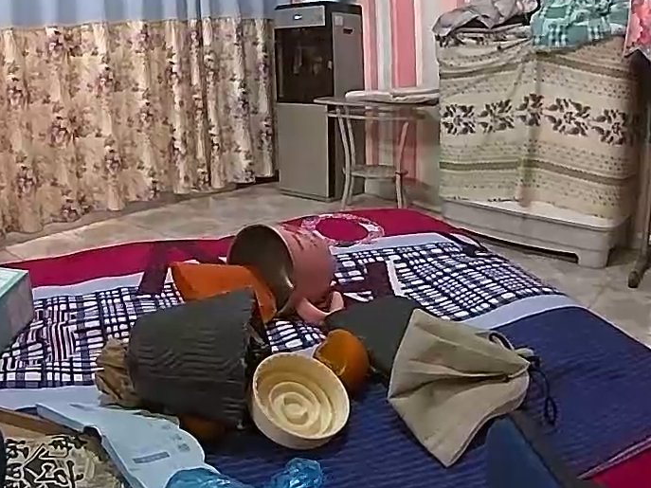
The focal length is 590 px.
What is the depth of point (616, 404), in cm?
32.2
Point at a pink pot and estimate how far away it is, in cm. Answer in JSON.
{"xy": [291, 260], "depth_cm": 45.9}
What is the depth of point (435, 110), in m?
2.527
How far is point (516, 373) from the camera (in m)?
0.323
